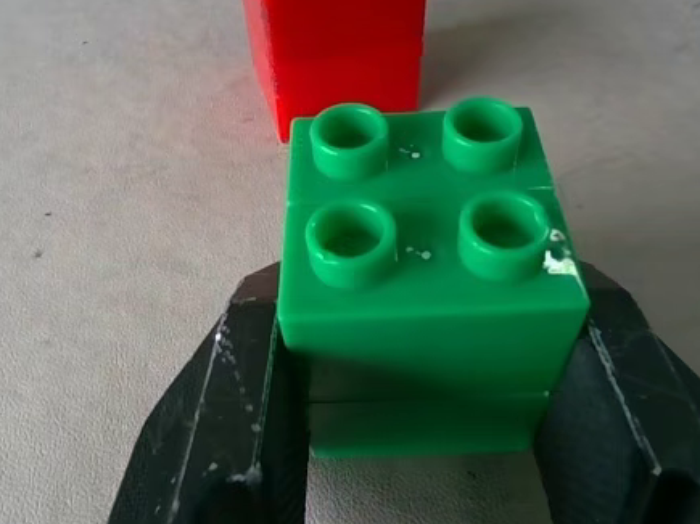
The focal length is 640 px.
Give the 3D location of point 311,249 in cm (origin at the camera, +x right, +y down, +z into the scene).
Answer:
(-0.4, -0.1, 6.9)

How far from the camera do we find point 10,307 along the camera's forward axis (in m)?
0.110

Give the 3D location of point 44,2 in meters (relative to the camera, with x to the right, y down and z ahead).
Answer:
(-0.086, -0.073, 0.175)

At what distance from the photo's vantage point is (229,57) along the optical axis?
15.5 centimetres

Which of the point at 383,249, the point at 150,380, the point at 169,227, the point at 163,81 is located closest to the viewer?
the point at 383,249

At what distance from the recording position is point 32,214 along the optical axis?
124 millimetres

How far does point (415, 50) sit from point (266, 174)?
0.038 meters

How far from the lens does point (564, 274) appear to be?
0.069 metres

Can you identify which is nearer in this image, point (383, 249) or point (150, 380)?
point (383, 249)

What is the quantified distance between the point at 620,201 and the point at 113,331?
93mm

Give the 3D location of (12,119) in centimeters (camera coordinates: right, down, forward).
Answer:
(-7.7, -3.2, 14.3)

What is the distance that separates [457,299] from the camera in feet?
0.223

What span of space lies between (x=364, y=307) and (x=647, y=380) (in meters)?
0.030

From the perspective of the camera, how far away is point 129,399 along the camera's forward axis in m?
0.096

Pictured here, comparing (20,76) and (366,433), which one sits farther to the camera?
(20,76)

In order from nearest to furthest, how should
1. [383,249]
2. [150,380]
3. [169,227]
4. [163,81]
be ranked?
[383,249]
[150,380]
[169,227]
[163,81]

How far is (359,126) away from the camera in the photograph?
8.4 cm

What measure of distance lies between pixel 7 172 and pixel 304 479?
94 mm

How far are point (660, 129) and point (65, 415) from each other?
0.124m

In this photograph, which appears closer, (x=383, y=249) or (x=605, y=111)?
(x=383, y=249)

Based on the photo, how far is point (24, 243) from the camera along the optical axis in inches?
4.69

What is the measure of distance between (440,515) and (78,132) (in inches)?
4.33

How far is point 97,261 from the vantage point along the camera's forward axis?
11.6 cm
